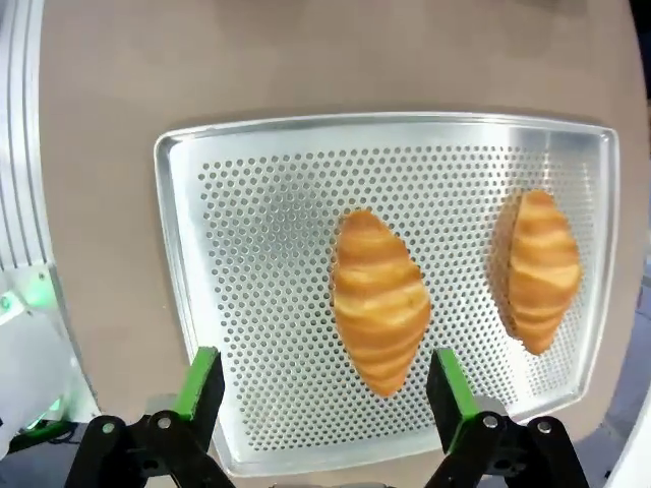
<question>Depth order question: does the tray near (255, 203) come after pixel (354, 429) going away from the camera? Write 1 for yes and 0 for no.</question>
<answer>0</answer>
<question>Depth order question: does pixel (193, 402) come after pixel (365, 200) going away from the camera? Write 1 for yes and 0 for no.</question>
<answer>0</answer>
<question>Depth order question: does pixel (285, 404) come after pixel (370, 92) going away from the camera? Write 1 for yes and 0 for no.</question>
<answer>1</answer>
<question>How much distance lies between pixel (193, 402) and the tray near (255, 203), point to point? In inches, please. Reply in plain English.</question>
<answer>Estimated: 6.9in.</answer>
<question>Quick check: how far is pixel (370, 92) from pixel (517, 151)? In inches, please. Reply in plain English.</question>
<answer>About 5.2in, straight-line.</answer>
<question>Distance of pixel (120, 139) from the lens? In inches, please. Reply in plain English.</question>
<answer>Somewhere near 9.2in.</answer>
<question>Pixel (517, 151) is how far from the camera? In inches, please. Reply in plain English.</question>
<answer>About 10.6in from the camera.</answer>
<question>Checking: how far is pixel (354, 429) from pixel (120, 139)? In inches, please. Reply in plain English.</question>
<answer>roughly 12.3in</answer>
